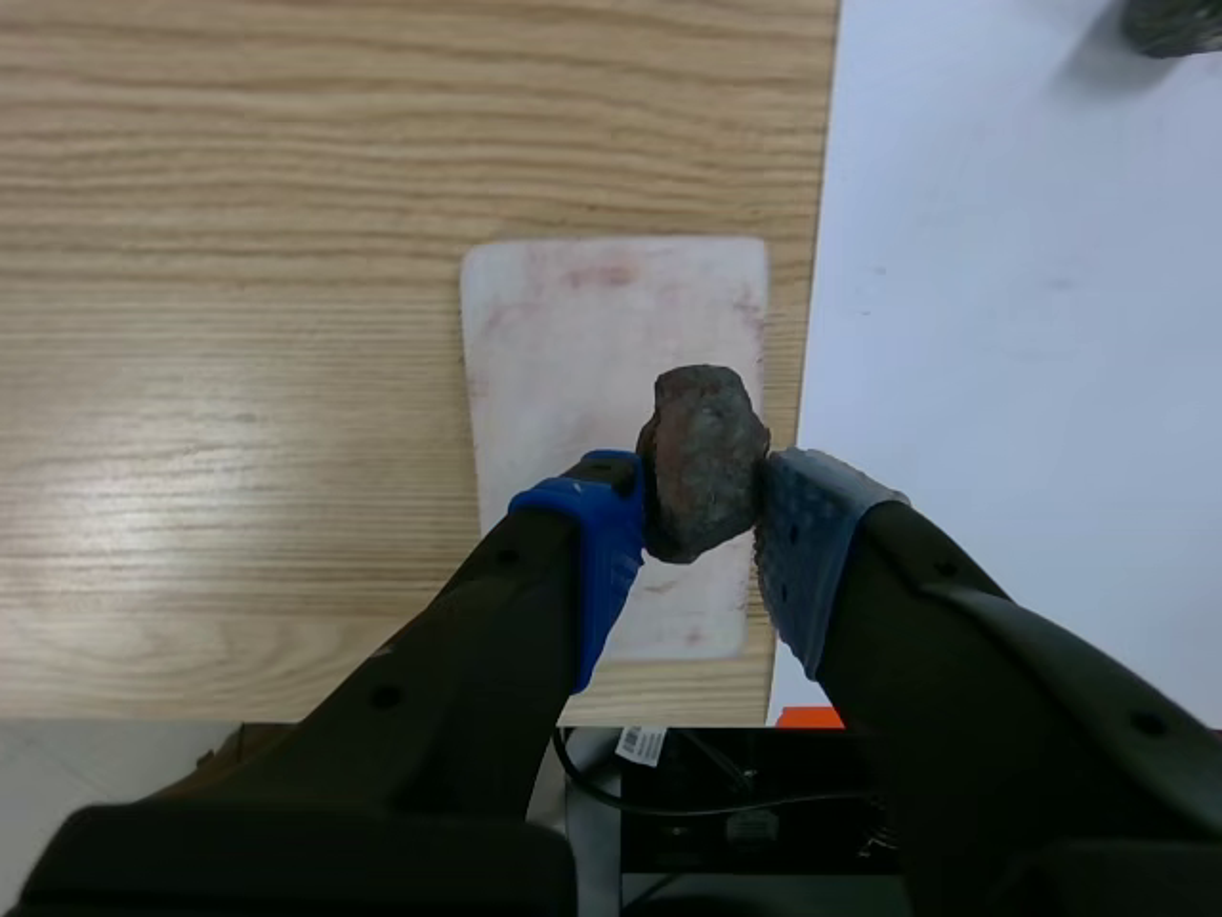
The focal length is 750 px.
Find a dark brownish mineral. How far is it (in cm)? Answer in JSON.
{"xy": [703, 446], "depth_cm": 12.6}
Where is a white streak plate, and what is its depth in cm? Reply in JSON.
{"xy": [573, 342], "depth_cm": 15.1}
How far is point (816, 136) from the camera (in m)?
0.148
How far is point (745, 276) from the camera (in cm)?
14.7
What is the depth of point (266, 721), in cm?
20.4
